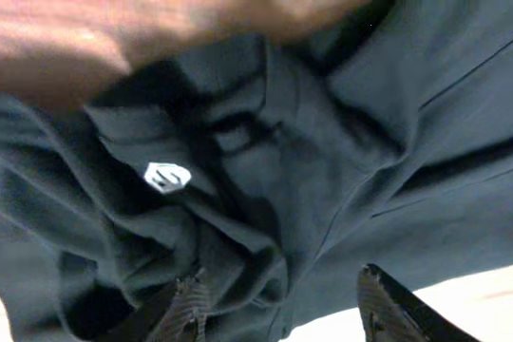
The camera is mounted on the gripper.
so is the garment at column 391, row 158 left of the tool tip or what
(yes/no) -> No.
